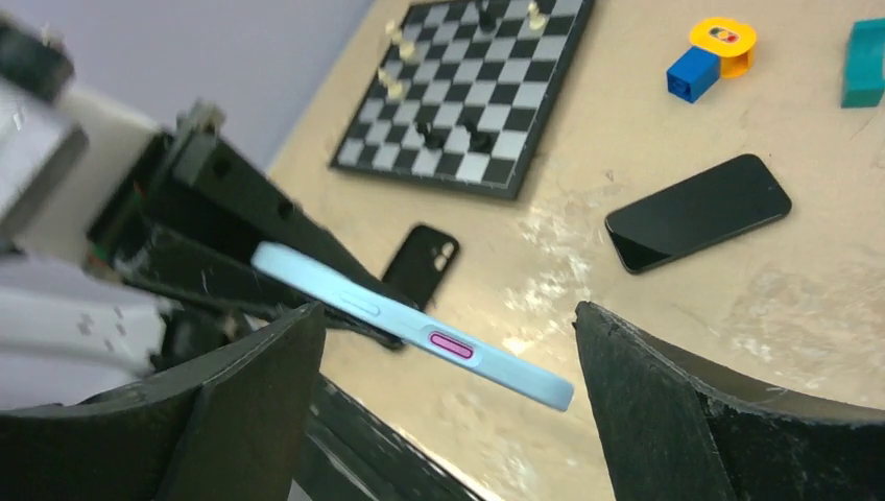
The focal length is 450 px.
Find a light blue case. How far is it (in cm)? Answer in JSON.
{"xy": [278, 261], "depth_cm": 18.7}
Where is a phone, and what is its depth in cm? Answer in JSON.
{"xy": [733, 198], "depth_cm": 40.6}
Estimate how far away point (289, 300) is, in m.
0.193
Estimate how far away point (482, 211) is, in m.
0.538
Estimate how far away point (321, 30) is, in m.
0.832
